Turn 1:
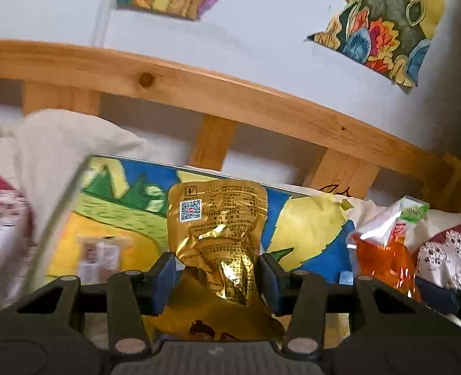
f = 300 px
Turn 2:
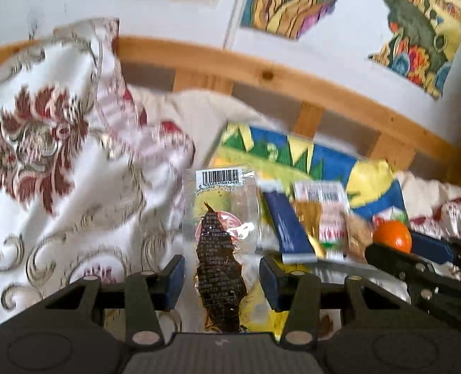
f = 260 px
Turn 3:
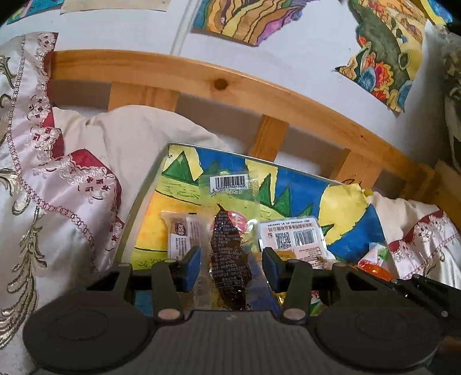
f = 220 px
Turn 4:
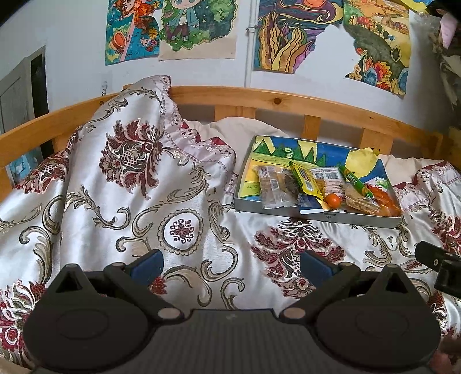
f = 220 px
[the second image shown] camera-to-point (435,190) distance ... 46 cm
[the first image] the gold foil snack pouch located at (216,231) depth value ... 16 cm
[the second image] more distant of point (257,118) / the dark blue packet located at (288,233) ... Point (257,118)
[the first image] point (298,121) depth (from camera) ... 40 cm
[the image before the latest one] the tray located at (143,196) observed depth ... 24 cm
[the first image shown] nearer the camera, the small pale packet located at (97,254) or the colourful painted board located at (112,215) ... The small pale packet
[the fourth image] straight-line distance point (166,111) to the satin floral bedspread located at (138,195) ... 26 cm
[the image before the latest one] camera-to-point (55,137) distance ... 19 cm
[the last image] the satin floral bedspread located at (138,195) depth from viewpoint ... 34 cm
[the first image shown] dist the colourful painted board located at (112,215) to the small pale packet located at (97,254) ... 8 cm
